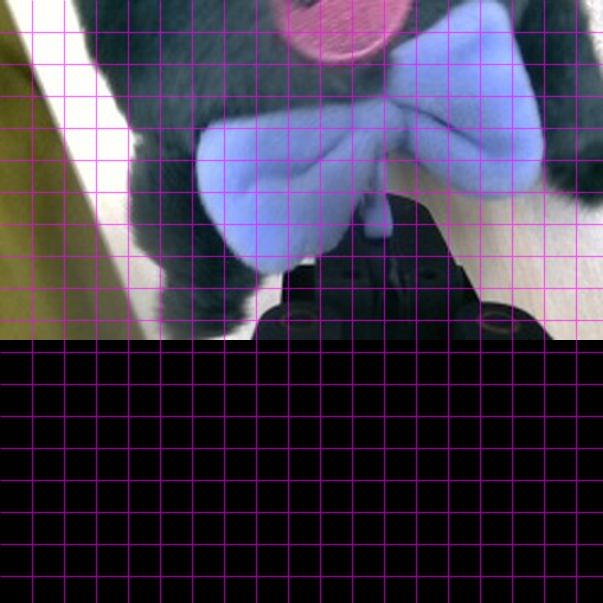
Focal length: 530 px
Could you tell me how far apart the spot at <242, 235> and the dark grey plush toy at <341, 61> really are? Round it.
1 inch

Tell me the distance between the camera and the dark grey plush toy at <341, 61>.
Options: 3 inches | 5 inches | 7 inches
3 inches

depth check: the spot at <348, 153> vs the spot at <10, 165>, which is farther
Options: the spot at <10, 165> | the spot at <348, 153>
the spot at <10, 165>

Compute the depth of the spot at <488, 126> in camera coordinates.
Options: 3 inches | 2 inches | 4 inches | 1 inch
3 inches

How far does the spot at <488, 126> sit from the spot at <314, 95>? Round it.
1 inch

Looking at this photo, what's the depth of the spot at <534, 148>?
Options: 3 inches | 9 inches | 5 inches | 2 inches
3 inches

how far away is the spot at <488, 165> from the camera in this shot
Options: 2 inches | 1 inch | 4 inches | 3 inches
3 inches

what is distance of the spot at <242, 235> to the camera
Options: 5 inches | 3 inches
3 inches

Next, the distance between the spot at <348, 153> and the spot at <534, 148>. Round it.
1 inch

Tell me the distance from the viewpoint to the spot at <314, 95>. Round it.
3 inches

